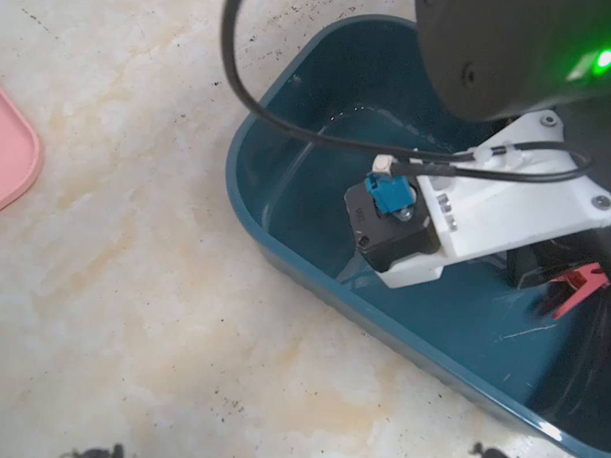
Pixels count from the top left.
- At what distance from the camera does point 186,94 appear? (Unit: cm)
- 28.4 centimeters
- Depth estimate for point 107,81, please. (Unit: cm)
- 28.3 centimeters
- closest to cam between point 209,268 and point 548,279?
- point 548,279
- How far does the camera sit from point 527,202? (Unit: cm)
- 15.3 centimeters
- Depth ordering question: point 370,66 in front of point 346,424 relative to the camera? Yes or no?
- no
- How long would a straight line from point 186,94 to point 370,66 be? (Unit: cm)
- 13.4 centimeters
